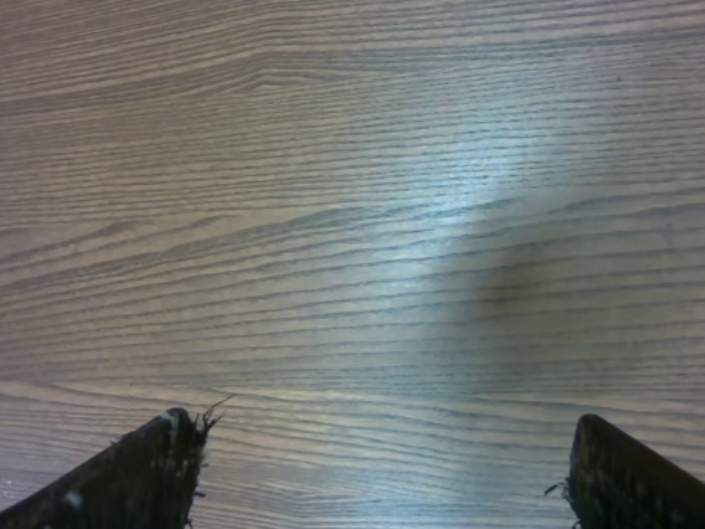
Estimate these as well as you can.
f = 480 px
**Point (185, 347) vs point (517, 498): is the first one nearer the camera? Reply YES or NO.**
NO

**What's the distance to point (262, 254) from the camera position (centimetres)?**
Measured from the camera, point (262, 254) is 32.2 cm away.

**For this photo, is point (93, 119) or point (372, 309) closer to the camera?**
Of point (93, 119) and point (372, 309), nearest the camera position is point (372, 309).

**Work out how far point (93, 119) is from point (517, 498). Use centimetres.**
The vector from point (93, 119) to point (517, 498) has a length of 38.2 cm.

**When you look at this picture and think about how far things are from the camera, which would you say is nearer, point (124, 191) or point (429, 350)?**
Between point (429, 350) and point (124, 191), the nearer to the camera turns out to be point (429, 350).

